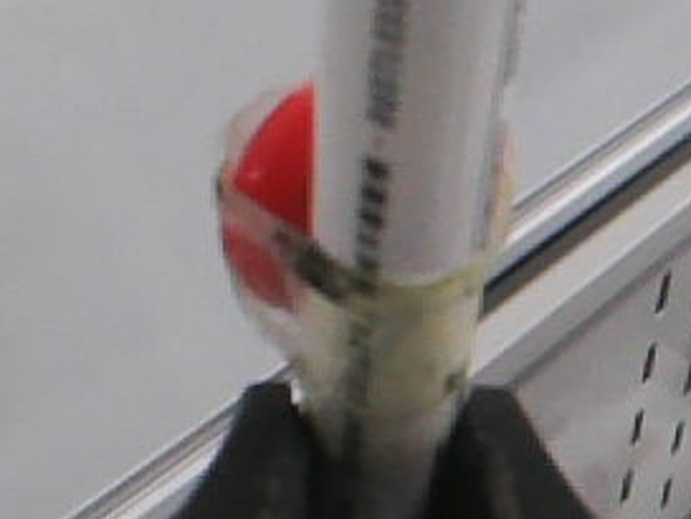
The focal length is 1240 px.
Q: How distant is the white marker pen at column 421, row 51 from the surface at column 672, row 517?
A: The surface at column 672, row 517 and the white marker pen at column 421, row 51 sit about 62.6 centimeters from each other.
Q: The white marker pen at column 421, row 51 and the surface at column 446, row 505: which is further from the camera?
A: In terms of distance to the camera, between the white marker pen at column 421, row 51 and the surface at column 446, row 505 the larger belongs to the surface at column 446, row 505.
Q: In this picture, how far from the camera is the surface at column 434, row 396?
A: Looking through the camera, the surface at column 434, row 396 is about 10.8 centimeters away.
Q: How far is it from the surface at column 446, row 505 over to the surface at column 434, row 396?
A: The distance from the surface at column 446, row 505 to the surface at column 434, row 396 is 0.9 centimeters.
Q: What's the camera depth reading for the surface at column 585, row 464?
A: Along the camera's viewing axis, the surface at column 585, row 464 is 53.3 centimeters out.
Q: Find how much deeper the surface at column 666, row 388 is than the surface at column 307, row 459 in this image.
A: The surface at column 666, row 388 is farther from the camera than the surface at column 307, row 459 by 45.7 centimeters.
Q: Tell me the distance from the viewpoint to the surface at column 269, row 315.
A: The surface at column 269, row 315 sits 11.3 centimeters from the camera.
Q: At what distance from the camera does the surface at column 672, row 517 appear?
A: The depth of the surface at column 672, row 517 is 66.8 centimeters.
